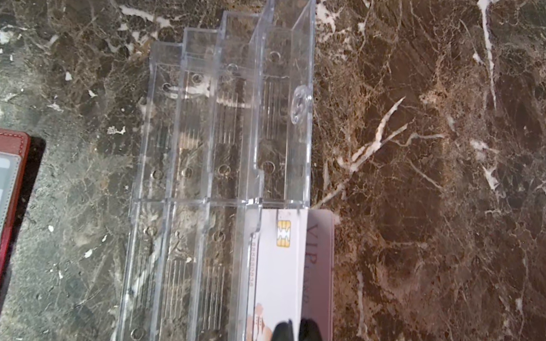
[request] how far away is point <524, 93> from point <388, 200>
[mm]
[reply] 168
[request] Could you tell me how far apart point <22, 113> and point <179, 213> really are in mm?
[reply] 126
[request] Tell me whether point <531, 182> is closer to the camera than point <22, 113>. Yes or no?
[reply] no
